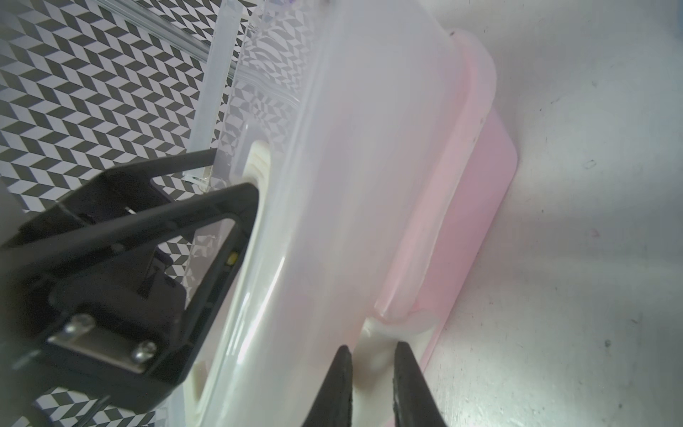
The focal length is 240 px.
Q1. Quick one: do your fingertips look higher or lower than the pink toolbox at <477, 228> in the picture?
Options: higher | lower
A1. lower

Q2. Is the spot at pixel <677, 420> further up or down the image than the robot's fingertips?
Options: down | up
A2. down

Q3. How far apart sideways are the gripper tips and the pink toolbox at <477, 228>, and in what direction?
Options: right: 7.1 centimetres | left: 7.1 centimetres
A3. right: 7.1 centimetres

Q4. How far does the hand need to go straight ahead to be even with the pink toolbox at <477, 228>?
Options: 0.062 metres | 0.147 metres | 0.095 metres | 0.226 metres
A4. 0.062 metres

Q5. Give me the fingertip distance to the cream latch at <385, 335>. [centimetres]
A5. 1.7 centimetres.

